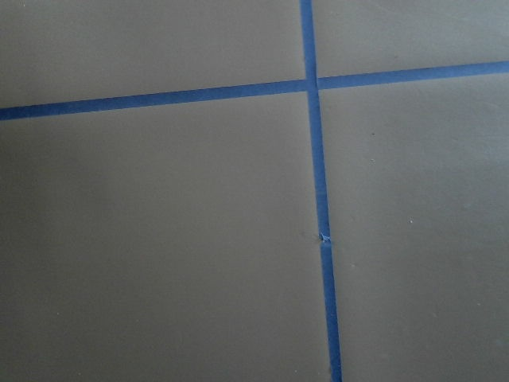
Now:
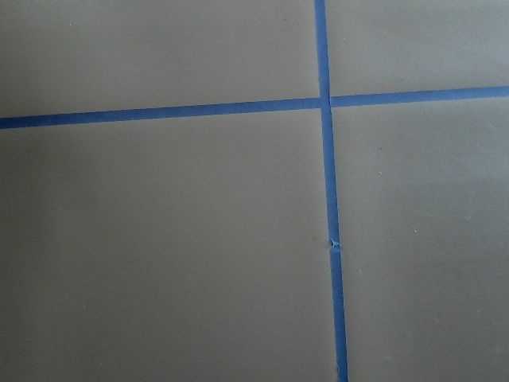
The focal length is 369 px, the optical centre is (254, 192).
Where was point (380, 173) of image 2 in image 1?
[373, 160]
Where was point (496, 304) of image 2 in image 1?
[497, 296]
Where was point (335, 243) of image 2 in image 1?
[325, 238]
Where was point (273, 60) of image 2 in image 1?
[252, 38]
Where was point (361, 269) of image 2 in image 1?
[354, 264]
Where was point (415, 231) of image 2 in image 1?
[411, 222]
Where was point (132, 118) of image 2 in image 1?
[99, 108]
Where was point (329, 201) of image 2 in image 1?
[318, 193]
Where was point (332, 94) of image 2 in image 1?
[319, 75]
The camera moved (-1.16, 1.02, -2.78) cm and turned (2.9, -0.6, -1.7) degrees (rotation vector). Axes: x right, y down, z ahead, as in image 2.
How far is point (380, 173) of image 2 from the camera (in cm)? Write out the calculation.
In image 1: (373, 160)
Lens distortion: small
With the camera's turn undone = (373, 160) rotated by (-2.9, 0.6, 1.7) degrees = (378, 182)
Shift in y = 182 - 173 = 9 px, too small to triangulate
Depth: about 35.1 cm
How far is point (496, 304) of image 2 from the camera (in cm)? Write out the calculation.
In image 1: (497, 296)
Lens distortion: small
With the camera's turn undone = (497, 296) rotated by (-2.9, 0.6, 1.7) degrees = (503, 325)
Shift in y = 325 - 304 = 21 px
Pixels from centre = 325 - 192 = 133 px
Depth = (focal length * move down - pixels from centre * move ahead) / shift = (369 * 1.02 - 133 * (-2.78)) / 21 = (376.38 - (-369.74)) / 21 = 746.12 / 21 = 35.5 cm
